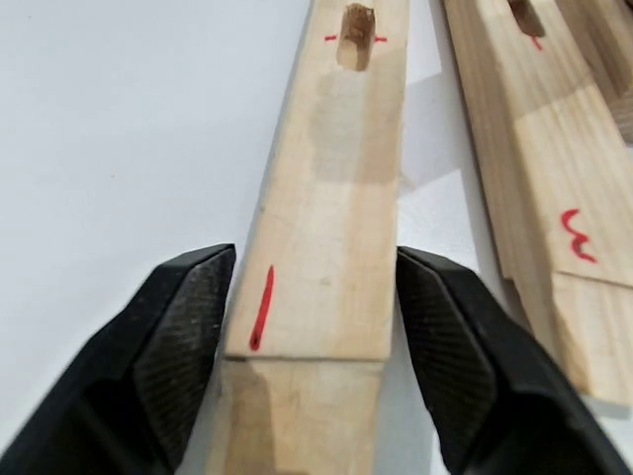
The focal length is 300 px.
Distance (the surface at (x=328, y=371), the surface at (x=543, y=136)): 10.4cm
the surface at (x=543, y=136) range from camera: 10.1cm
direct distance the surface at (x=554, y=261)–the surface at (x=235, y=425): 9.0cm
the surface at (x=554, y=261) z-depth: 8.1cm
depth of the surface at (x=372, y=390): 6.9cm
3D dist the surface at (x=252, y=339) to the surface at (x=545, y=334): 7.7cm
